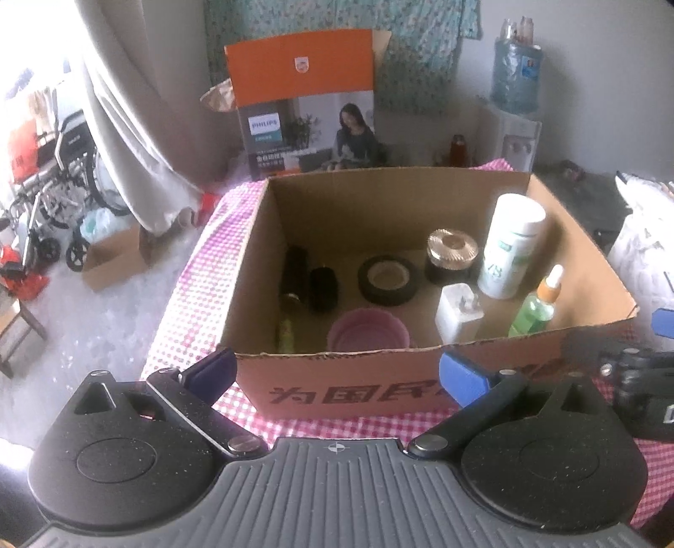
I'd like the distance from the camera to pixel (273,260).
29.6 centimetres

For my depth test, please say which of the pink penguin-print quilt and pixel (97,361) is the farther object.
not in this picture

Where in the image can you see a black tape roll?
(389,279)

If I'm looking through this camera, how far away is the tall white bottle?
25.5 centimetres

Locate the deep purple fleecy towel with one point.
no deep purple fleecy towel visible

Camera distance of pixel (365,369)?
16.7 centimetres

Find the white charger plug and give the pixel.
(456,312)

